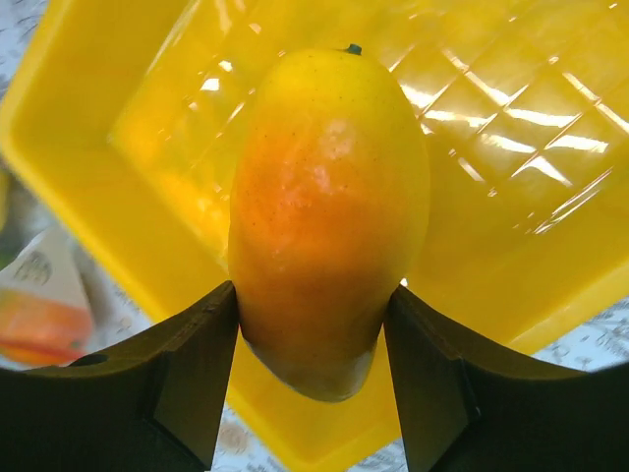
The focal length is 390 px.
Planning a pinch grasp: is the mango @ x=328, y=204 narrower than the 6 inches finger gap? yes
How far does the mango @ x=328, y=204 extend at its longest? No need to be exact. 4 inches
